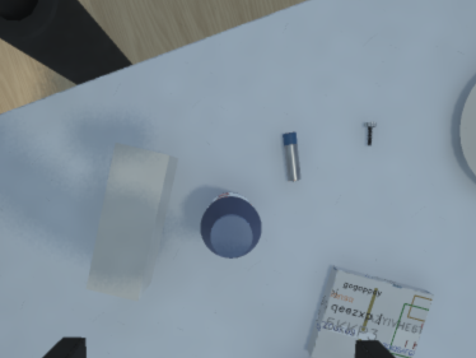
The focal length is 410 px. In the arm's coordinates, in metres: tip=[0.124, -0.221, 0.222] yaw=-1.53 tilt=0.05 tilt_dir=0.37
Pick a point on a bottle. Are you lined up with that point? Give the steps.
Bottle: pixel (231, 227)
Where the gripper would land: (224, 256)
Offset right in the image ≈ 0.004 m
Offset up in the image ≈ 0.030 m
Image right, in the arm's axes = (cos(yaw), sin(yaw)) = (cos(-1.53), sin(-1.53)) = (0.041, -0.999)
Image up, in the arm's axes = (-sin(yaw), cos(yaw)) = (0.999, 0.041)
Move = offset right × image right + offset up × image up = 0.004 × (0.041, -0.999) + 0.030 × (0.999, 0.041) = (0.030, -0.003) m
Target = tip + move = (0.124, -0.221) + (0.030, -0.003) = (0.154, -0.224) m
Length of the move = √(0.030² + (-0.003)²) = 0.030 m
Lined up (within 0.02 m)? 0.030 ≥ 0.02, so no
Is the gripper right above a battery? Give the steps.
Battery: pixel (292, 157)
Where the gripper would land: (224, 256)
Offset right in the image ≈ 0.069 m
Offset up in the image ≈ 0.085 m
Image right, in the arm's axes = (cos(yaw), sin(yaw)) = (cos(-1.53), sin(-1.53)) = (0.041, -0.999)
Image up, in the arm's axes = (-sin(yaw), cos(yaw)) = (0.999, 0.041)
Move = offset right × image right + offset up × image up = 0.069 × (0.041, -0.999) + 0.085 × (0.999, 0.041) = (0.088, -0.065) m
Target = tip + move = (0.124, -0.221) + (0.088, -0.065) = (0.212, -0.286) m
Length of the move = √(0.088² + (-0.065)²) = 0.109 m
Lined up (within 0.02 m)? 0.109 ≥ 0.02, so no
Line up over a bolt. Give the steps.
Bolt: pixel (369, 131)
Where the gripper would land: (224, 256)
Offset right in the image ≈ 0.150 m
Offset up in the image ≈ 0.113 m
Image right, in the arm's axes = (cos(yaw), sin(yaw)) = (cos(-1.53), sin(-1.53)) = (0.041, -0.999)
Image up, in the arm's axes = (-sin(yaw), cos(yaw)) = (0.999, 0.041)
Move = offset right × image right + offset up × image up = 0.150 × (0.041, -0.999) + 0.113 × (0.999, 0.041) = (0.119, -0.145) m
Target = tip + move = (0.124, -0.221) + (0.119, -0.145) = (0.243, -0.366) m
Length of the move = √(0.119² + (-0.145)²) = 0.188 m
Lined up before the move (within 0.02 m)? 0.188 ≥ 0.02, so no
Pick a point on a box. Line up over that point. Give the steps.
Box: pixel (368, 317)
Where the gripper would land: (224, 256)
Offset right in the image ≈ 0.155 m
Offset up in the image ≈ -0.083 m
Image right, in the arm's axes = (cos(yaw), sin(yaw)) = (cos(-1.53), sin(-1.53)) = (0.041, -0.999)
Image up, in the arm's axes = (-sin(yaw), cos(yaw)) = (0.999, 0.041)
Move = offset right × image right + offset up × image up = 0.155 × (0.041, -0.999) + (-0.083) × (0.999, 0.041) = (-0.077, -0.158) m
Target = tip + move = (0.124, -0.221) + (-0.077, -0.158) = (0.047, -0.379) m
Length of the move = √((-0.077)² + (-0.158)²) = 0.176 m
Lined up before the move (within 0.02 m)? 0.176 ≥ 0.02, so no
